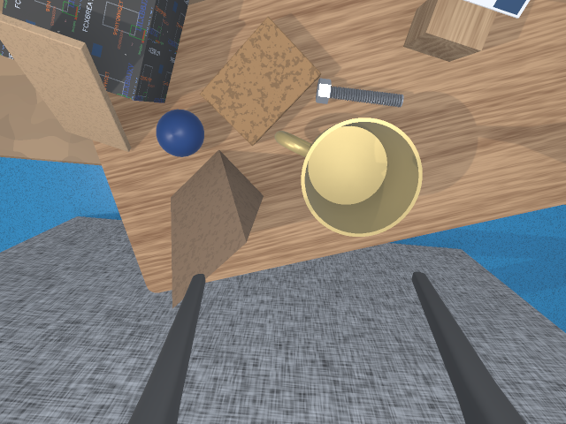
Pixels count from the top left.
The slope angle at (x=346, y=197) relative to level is 0 degrees.
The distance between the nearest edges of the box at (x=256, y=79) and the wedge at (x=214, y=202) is 2.9 centimetres.
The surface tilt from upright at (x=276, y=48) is 90 degrees.
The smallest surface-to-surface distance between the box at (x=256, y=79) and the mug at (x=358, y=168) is 1.2 centimetres.
